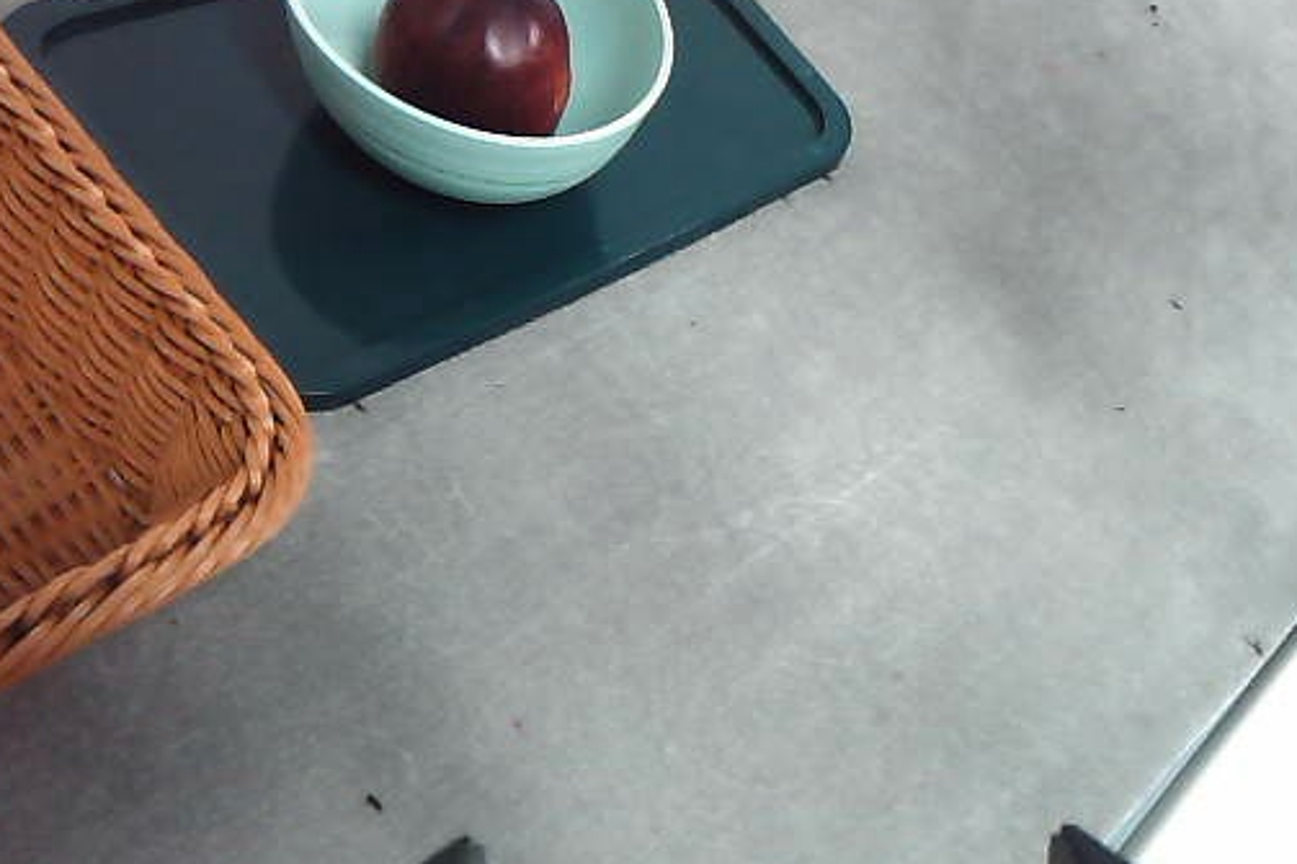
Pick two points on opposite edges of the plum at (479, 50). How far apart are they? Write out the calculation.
Real size ≈ 6.0 cm
Edges: (375, 50), (571, 50)
Apparent size = 571 - 375 = 196 px
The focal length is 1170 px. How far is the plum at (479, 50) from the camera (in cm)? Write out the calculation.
Depth = focal length * real size / apparent size = 1170 * 6.0 / 196 = 35.8 cm
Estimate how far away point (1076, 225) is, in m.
0.511
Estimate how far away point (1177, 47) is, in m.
0.595
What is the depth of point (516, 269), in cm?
39.2
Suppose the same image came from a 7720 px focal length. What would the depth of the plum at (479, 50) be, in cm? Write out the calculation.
Depth = focal length * real size / apparent size = 7720 * 6.0 / 196 = 236.3 cm
